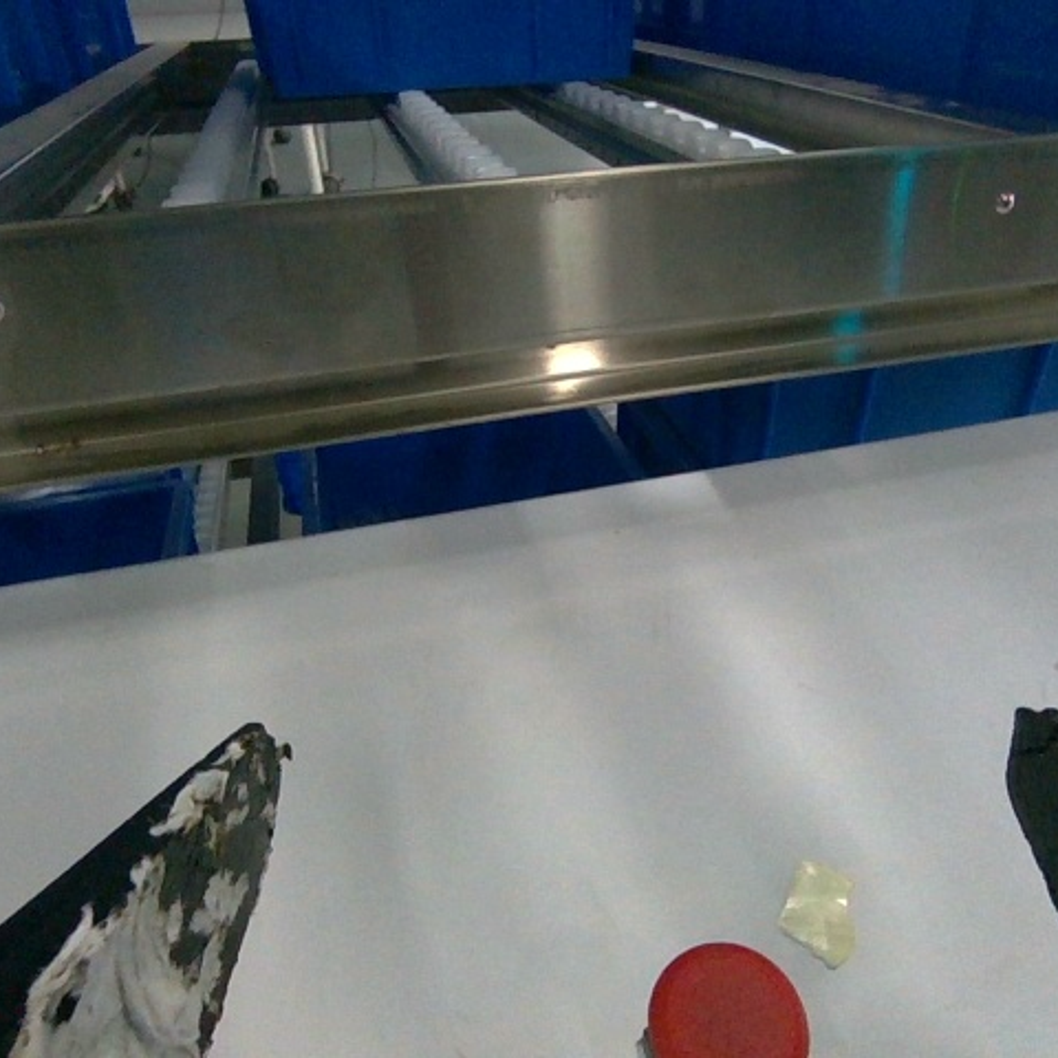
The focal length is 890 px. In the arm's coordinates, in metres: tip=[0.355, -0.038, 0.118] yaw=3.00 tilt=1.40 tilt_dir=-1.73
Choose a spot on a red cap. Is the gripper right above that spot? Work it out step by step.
Red cap: at (724, 1001)
Spot straight below the gripper: below the image
Offset right in the image ≈ 0.031 m
Offset up in the image ≈ 0.029 m
Image right, in the arm's axes = (cos(yaw), sin(yaw)) = (cos(3.00), sin(3.00)) = (-0.990, 0.141)
Image up, in the arm's axes = (-sin(yaw), cos(yaw)) = (-0.141, -0.990)
Move = offset right × image right + offset up × image up = 0.031 × (-0.990, 0.141) + 0.029 × (-0.141, -0.990) = (-0.035, -0.024) m
New position = tip + move = (0.355, -0.038) + (-0.035, -0.024) = (0.320, -0.062) m
Distance to move = √((-0.035)² + (-0.024)²) = 0.042 m
Lined up (within 0.02 m)? 0.042 ≥ 0.02, so no
